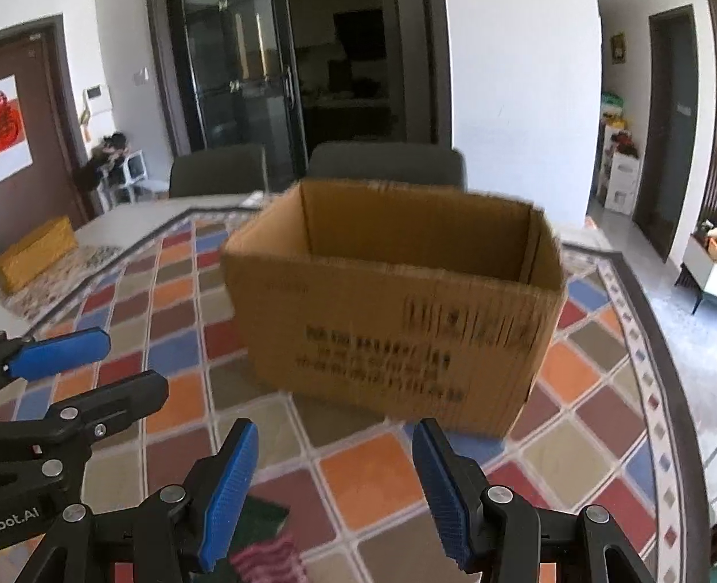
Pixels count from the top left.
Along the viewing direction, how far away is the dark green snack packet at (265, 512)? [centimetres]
21.0

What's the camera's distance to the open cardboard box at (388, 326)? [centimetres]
22.1

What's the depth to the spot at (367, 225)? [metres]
0.348

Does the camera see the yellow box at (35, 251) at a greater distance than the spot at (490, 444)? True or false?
true

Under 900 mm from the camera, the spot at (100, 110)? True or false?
false

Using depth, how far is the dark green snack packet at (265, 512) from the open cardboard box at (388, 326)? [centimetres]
15.9

